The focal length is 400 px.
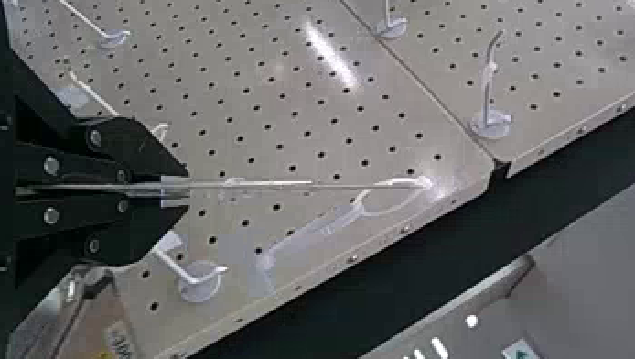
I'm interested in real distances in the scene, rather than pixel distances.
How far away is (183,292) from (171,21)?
0.36 m

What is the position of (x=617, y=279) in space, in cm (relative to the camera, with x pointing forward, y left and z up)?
(276.9, -224.5, -74.7)

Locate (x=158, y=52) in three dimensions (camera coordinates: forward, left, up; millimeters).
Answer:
(480, 184, 148)

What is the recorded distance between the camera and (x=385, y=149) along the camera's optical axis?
0.36 meters

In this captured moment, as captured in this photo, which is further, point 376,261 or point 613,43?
point 613,43

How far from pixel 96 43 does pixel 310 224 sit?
1.234 ft

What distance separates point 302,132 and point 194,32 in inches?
8.53

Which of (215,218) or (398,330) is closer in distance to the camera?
(398,330)

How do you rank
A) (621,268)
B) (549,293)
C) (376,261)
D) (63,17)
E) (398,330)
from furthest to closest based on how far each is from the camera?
(549,293), (621,268), (63,17), (376,261), (398,330)

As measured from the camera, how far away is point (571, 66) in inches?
14.96

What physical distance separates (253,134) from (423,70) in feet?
0.61

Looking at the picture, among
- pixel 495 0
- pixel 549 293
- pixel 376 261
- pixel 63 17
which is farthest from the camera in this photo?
pixel 549 293

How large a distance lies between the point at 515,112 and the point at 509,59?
2.82 inches

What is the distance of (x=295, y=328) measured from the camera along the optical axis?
318 millimetres

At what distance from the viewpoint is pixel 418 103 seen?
1.259 feet

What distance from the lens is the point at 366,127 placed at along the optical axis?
0.38 meters

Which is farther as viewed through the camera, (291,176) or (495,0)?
(495,0)

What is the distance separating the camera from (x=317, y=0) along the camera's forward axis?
1.624ft

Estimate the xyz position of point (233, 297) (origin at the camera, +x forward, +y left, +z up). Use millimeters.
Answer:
(304, 63, -90)

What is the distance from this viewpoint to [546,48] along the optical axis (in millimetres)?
398

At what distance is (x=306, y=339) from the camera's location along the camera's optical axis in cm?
31.2

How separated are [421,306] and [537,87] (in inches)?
9.49

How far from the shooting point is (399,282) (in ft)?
1.06
